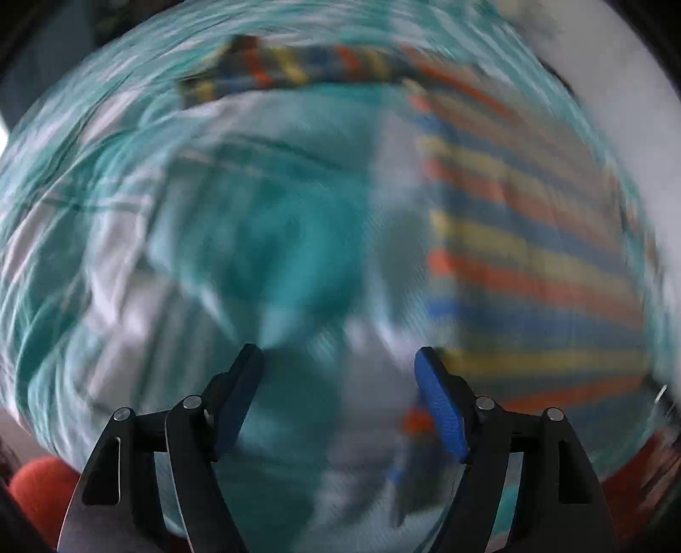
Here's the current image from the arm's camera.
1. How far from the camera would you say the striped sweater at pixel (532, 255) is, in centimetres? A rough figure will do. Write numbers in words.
Sixteen centimetres
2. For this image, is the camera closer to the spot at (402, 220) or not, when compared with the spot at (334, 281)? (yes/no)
No
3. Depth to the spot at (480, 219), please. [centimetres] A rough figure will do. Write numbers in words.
Sixteen centimetres
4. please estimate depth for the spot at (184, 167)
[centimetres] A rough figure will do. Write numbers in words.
Fourteen centimetres
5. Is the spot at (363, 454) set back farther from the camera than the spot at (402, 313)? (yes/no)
No
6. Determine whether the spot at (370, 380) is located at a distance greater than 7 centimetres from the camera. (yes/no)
Yes
